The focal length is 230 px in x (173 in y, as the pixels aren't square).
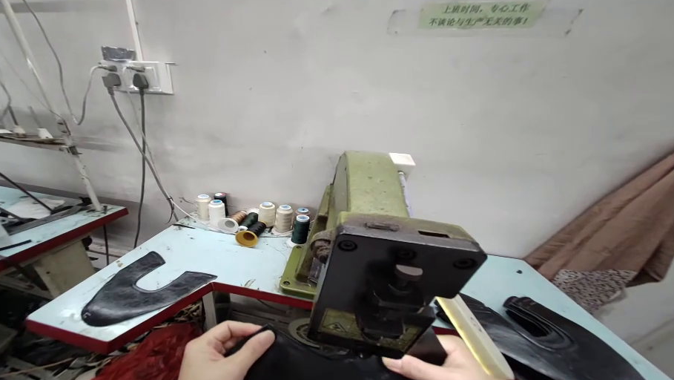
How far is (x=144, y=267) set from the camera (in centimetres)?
43.3

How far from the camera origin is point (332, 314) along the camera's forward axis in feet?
0.557

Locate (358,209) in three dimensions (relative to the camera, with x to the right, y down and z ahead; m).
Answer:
(0.018, 0.024, 0.221)

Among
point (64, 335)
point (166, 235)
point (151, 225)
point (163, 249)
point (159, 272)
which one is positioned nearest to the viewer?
point (64, 335)

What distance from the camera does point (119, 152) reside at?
630 millimetres

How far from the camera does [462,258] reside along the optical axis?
139mm

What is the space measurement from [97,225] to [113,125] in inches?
16.79

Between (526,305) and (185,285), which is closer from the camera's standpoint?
(185,285)

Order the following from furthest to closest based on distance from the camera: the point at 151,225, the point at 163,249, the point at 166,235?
1. the point at 151,225
2. the point at 166,235
3. the point at 163,249

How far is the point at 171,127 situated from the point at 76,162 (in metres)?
0.307

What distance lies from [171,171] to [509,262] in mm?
1077

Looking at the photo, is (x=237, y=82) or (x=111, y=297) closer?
(x=111, y=297)

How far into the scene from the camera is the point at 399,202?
239 mm

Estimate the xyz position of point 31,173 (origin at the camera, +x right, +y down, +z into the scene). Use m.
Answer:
(-1.259, -0.099, 0.695)

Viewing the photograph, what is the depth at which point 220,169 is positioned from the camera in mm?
667

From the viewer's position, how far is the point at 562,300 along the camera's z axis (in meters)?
0.641

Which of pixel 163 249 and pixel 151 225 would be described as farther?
pixel 151 225

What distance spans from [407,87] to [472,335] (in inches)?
21.91

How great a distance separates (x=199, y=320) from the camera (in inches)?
33.82

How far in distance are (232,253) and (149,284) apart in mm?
200

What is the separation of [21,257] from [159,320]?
1.440 feet

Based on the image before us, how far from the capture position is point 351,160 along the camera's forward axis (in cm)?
32.4

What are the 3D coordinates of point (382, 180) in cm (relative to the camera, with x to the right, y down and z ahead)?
(4.6, -1.2, 27.3)
